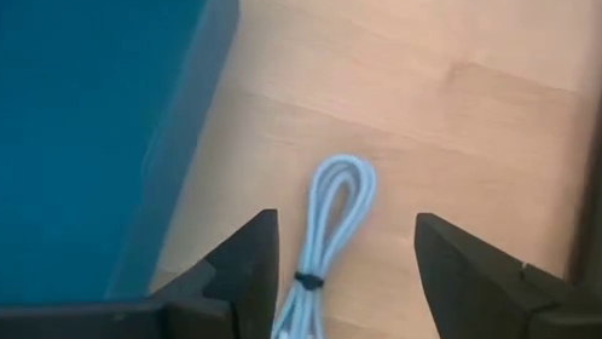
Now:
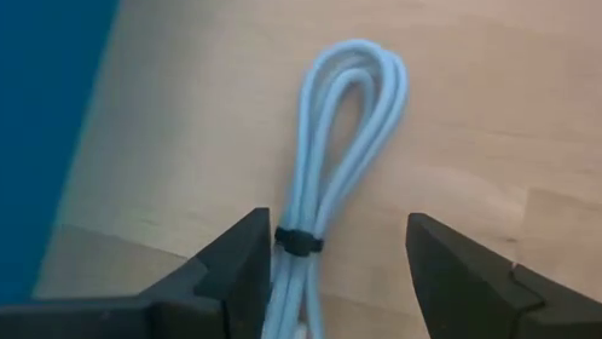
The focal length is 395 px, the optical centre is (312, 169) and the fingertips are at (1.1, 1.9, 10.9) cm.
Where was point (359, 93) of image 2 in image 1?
[347, 189]
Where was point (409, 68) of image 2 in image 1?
[378, 175]
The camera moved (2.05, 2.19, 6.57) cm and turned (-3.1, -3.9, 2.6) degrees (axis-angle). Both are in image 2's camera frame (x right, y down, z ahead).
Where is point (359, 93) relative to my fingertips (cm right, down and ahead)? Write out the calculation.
Match in image 1: (347, 189)
Lens distortion: small
Corrected for the turn = (347, 189) rotated by (3.1, 3.9, -2.6) degrees = (375, 165)
Parallax in y = 165 − 93 = 72 px
Pixels from centre = 165 − 169 = -4 px
Depth = (focal length × move down − pixels from centre × move ahead) / parallax = (395 × 2.19 − (-4) × 6.57) / 72 = (865.05 − (-26.28)) / 72 = 891.33 / 72 = 12.4 cm
Right of the camera = (x − centre x) × depth / focal length = (359 − 312) × 12.4 / 395 = 1.5 cm
Down from the camera = (y − centre y) × depth / focal length = (93 − 169) × 12.4 / 395 = -2.4 cm
Offset = (right, down, depth) − fingertips = (1.5, -2.4, 12.4) − (1.1, 1.9, 10.9) = (0.4, -4.3, 1.5) cm
Would the fingertips close on that exact spot? no
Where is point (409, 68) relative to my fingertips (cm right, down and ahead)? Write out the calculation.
Match in image 1: (378, 175)
Lens distortion: small
Corrected for the turn = (378, 175) rotated by (3.1, 3.9, -2.6) degrees = (406, 150)
Parallax in y = 150 − 68 = 82 px
Pixels from centre = 150 − 169 = -19 px
Depth = (focal length × move down − pixels from centre × move ahead) / parallax = (395 × 2.19 − (-19) × 6.57) / 82 = (865.05 − (-124.83)) / 82 = 989.88 / 82 = 12.1 cm
Right of the camera = (x − centre x) × depth / focal length = (409 − 312) × 12.1 / 395 = 3.0 cm
Down from the camera = (y − centre y) × depth / focal length = (68 − 169) × 12.1 / 395 = -3.1 cm
Offset = (right, down, depth) − fingertips = (3.0, -3.1, 12.1) − (1.1, 1.9, 10.9) = (1.9, -5.0, 1.2) cm
Would the fingertips close on that exact spot? no
